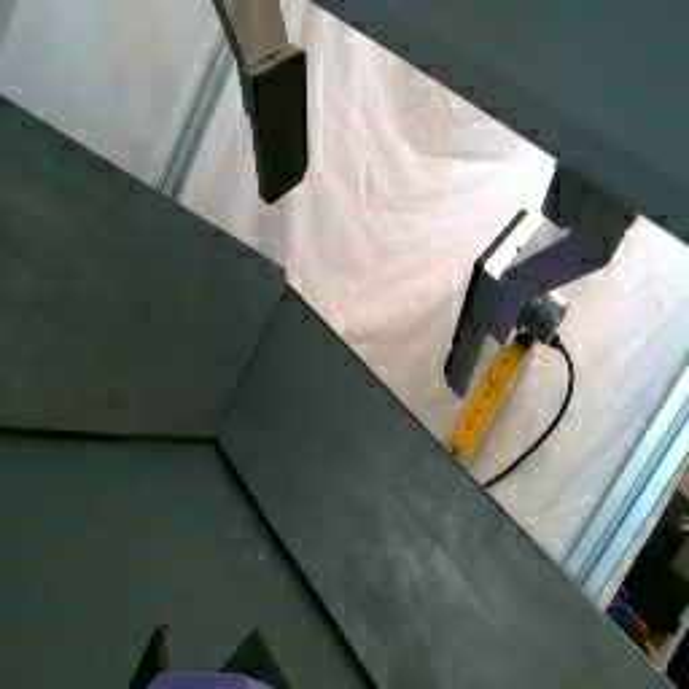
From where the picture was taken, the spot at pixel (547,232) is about 10.3 cm away.
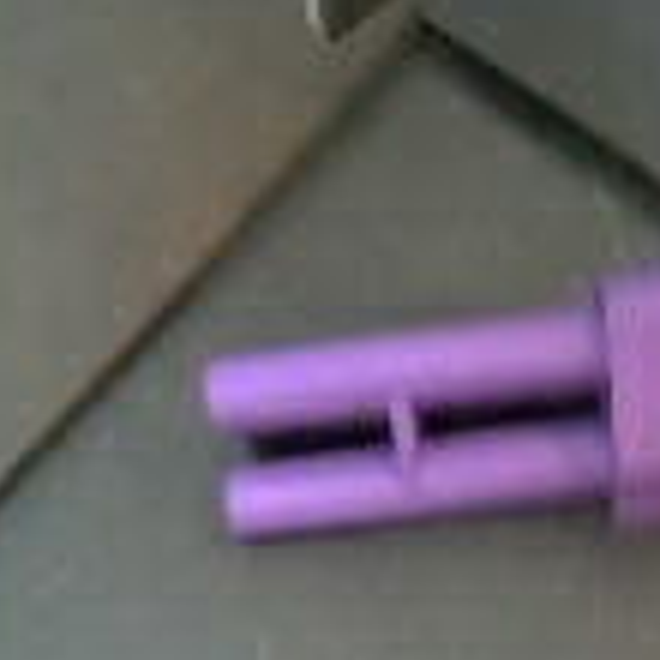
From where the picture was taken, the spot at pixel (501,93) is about 35.3 cm away.
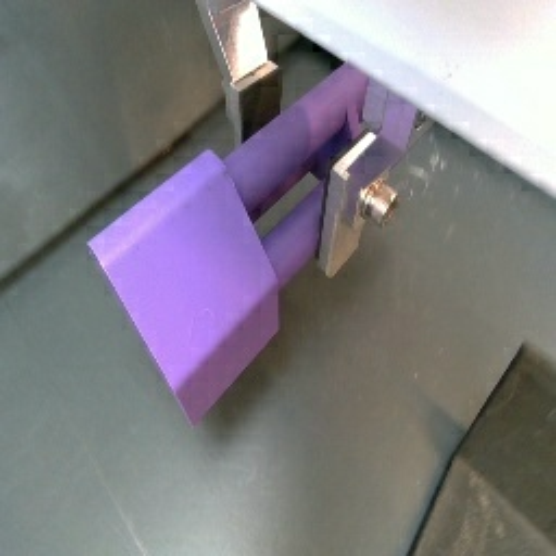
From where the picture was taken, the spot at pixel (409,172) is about 21.2 cm away.
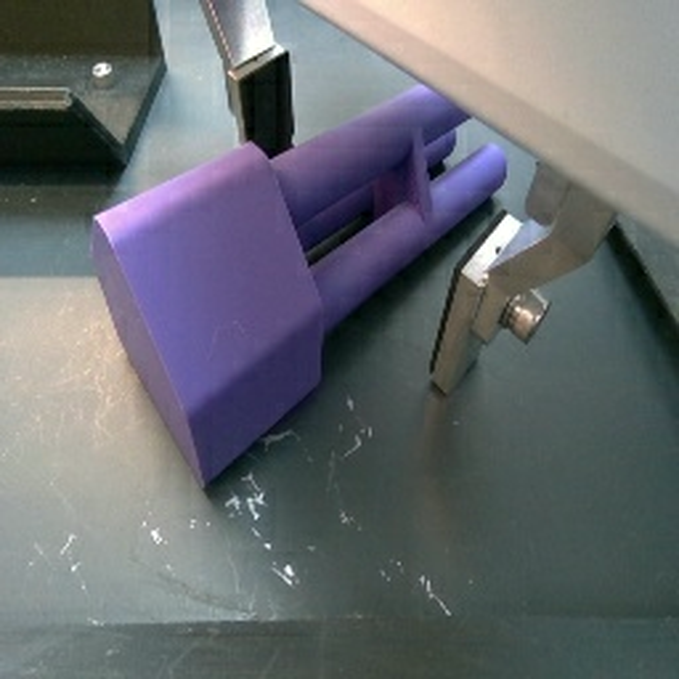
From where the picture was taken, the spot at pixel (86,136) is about 16.1 cm away.
